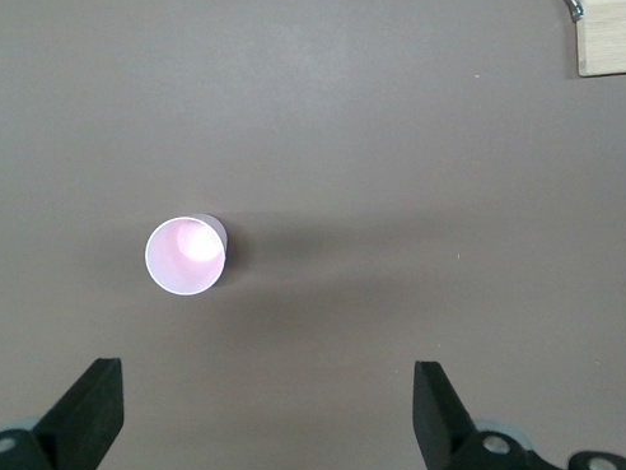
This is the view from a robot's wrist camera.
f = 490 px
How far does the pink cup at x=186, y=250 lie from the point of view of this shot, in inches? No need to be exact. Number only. 21
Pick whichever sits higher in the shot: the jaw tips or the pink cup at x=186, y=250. the pink cup at x=186, y=250
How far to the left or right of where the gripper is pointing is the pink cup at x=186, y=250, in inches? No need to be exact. left 5
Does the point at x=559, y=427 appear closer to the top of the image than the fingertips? no
